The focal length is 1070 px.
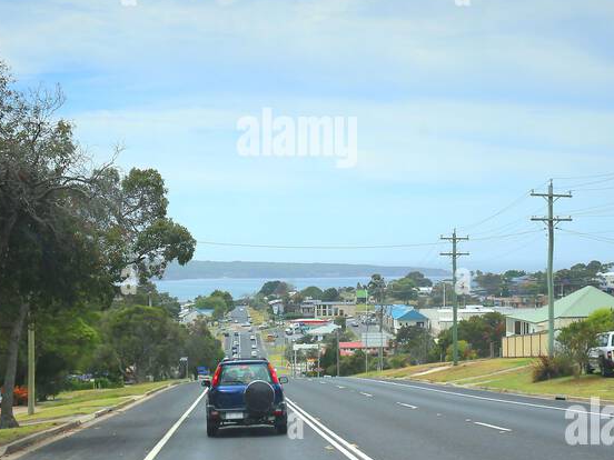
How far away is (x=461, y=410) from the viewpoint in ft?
111

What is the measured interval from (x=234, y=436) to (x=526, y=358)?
5093 centimetres

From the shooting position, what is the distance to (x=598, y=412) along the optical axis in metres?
30.9

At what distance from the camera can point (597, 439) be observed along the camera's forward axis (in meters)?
21.6

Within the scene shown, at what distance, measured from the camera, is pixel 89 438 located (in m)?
26.7

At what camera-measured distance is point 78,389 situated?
75.2 meters

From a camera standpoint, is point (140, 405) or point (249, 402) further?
point (140, 405)

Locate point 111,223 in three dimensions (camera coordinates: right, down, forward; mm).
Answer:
(-5097, -163, 27794)

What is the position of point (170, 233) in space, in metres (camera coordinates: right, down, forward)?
(-5.48, 0.15, 42.86)

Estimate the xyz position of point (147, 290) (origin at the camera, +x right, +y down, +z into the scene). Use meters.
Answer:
(-8.55, 3.23, 57.14)

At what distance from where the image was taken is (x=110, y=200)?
27.2 m

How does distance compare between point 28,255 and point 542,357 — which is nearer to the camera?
point 28,255

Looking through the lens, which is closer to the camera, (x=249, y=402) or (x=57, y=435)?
(x=249, y=402)

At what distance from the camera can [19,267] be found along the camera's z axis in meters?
24.5

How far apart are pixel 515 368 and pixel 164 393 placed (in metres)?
21.4

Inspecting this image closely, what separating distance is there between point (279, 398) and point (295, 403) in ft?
55.9

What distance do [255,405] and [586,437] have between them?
7.24 metres

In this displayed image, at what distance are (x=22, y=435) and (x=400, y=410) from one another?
12.3 m

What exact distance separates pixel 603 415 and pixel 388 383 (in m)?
35.5

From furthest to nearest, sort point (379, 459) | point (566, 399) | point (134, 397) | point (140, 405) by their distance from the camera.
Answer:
point (134, 397)
point (140, 405)
point (566, 399)
point (379, 459)

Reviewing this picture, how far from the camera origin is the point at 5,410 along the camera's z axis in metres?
30.6

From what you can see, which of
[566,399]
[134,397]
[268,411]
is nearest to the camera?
[268,411]

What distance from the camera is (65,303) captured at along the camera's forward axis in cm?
2623
